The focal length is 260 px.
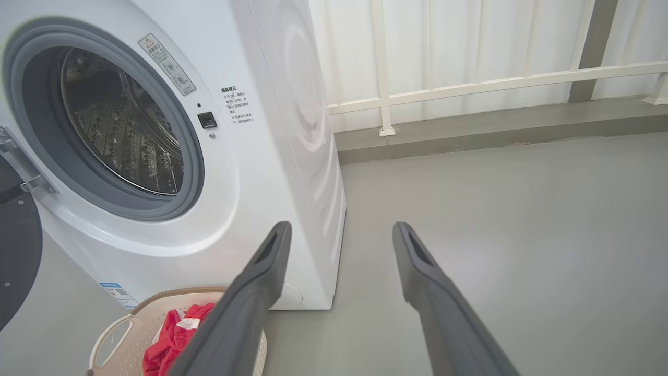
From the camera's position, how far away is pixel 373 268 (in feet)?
2.145

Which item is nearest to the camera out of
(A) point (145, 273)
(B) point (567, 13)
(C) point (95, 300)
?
(A) point (145, 273)

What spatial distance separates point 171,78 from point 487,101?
1265mm

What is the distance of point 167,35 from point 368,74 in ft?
3.117

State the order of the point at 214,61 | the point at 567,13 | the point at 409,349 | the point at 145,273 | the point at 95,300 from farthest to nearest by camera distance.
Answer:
the point at 567,13, the point at 95,300, the point at 145,273, the point at 409,349, the point at 214,61

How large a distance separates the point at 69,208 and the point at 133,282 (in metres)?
0.210

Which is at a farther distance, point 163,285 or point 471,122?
point 471,122

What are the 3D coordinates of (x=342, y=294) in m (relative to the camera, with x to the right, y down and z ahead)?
(0.029, 0.260, 0.606)

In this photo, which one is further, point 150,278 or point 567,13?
point 567,13

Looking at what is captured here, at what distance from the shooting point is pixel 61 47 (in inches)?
14.46

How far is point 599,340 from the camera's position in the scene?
41.1 cm

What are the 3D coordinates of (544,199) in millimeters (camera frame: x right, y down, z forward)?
(630, 42, 731)

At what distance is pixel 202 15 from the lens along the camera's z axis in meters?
0.278

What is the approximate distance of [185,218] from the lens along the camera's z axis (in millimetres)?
478

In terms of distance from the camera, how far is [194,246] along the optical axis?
1.643 ft

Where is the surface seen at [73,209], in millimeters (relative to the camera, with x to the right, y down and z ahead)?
(-516, 48, 498)

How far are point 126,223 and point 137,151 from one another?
0.216 metres

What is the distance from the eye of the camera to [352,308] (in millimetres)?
568

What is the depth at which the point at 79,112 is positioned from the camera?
1.608 feet

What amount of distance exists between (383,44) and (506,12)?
0.499 m

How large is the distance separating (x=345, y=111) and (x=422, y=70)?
378mm

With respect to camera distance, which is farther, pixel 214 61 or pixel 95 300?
pixel 95 300

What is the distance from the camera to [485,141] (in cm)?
103.6
